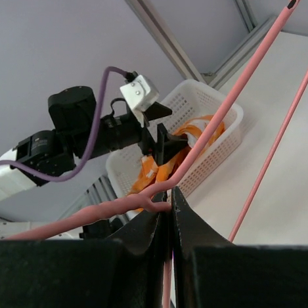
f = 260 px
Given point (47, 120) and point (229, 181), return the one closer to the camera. point (229, 181)
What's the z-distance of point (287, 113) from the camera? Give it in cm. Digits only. 59
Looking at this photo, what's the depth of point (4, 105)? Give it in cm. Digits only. 67
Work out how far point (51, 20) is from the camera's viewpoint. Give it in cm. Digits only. 62
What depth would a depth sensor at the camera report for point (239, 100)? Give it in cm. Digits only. 70
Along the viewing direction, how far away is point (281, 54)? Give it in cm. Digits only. 70
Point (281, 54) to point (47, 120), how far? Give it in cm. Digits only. 68
